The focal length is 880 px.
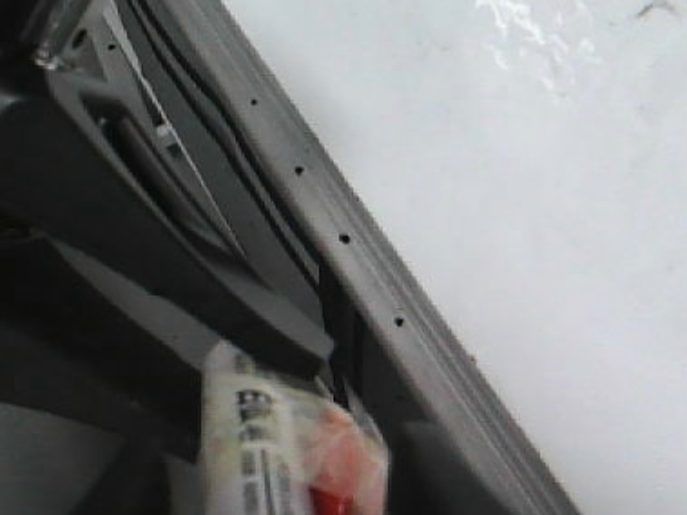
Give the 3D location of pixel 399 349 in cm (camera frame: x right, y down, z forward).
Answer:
(1.6, 2.6, 25.1)

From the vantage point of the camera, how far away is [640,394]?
21.2cm

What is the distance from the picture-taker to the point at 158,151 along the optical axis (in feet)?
0.567

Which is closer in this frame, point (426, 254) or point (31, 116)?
point (31, 116)

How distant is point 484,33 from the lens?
0.244 meters

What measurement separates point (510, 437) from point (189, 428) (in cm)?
10.8

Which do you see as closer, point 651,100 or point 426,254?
point 651,100

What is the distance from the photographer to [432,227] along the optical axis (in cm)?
25.1

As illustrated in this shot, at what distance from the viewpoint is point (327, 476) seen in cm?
12.4

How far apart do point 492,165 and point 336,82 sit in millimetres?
64

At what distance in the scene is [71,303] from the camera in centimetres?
15.8

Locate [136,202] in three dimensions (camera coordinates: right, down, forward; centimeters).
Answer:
(-3.4, -0.9, 14.2)

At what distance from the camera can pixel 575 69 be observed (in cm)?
22.7

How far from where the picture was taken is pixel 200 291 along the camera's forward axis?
0.477 feet

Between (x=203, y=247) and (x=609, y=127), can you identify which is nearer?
(x=203, y=247)

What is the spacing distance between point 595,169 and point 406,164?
56 millimetres

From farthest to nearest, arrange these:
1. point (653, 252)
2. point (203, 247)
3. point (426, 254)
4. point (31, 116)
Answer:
point (426, 254)
point (653, 252)
point (203, 247)
point (31, 116)

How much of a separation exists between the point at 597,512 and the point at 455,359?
5.1 cm

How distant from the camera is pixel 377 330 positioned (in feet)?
0.841

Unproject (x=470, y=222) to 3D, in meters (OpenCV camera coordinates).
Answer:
(0.034, -0.010, 0.244)

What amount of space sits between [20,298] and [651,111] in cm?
14.9

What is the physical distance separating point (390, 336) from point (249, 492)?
0.140 m

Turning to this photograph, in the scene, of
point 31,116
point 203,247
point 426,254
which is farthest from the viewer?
point 426,254
